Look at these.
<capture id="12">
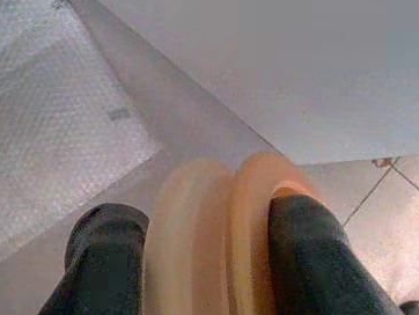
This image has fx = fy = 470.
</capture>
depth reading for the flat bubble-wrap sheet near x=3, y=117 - 56.7 centimetres.
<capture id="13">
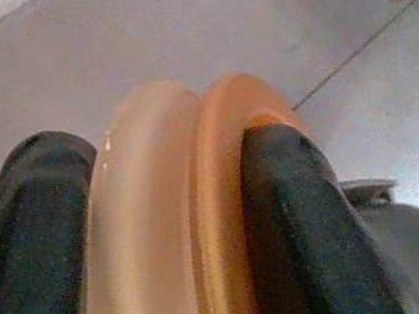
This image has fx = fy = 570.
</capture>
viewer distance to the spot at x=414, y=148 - 64.9 centimetres.
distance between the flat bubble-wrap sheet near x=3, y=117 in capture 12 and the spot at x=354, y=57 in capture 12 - 43.0 centimetres.
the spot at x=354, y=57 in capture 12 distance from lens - 31.0 centimetres.
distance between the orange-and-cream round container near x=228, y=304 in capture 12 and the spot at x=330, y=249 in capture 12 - 1.7 centimetres.
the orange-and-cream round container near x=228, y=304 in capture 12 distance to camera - 7.0 centimetres.
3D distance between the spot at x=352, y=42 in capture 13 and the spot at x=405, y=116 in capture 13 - 9.8 centimetres.
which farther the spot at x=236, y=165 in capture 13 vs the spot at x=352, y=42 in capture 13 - The spot at x=352, y=42 in capture 13.
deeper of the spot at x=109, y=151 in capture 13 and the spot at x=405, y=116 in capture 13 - The spot at x=405, y=116 in capture 13.
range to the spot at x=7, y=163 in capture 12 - 56.7 centimetres.
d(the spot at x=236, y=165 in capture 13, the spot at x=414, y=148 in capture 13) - 60.0 centimetres.
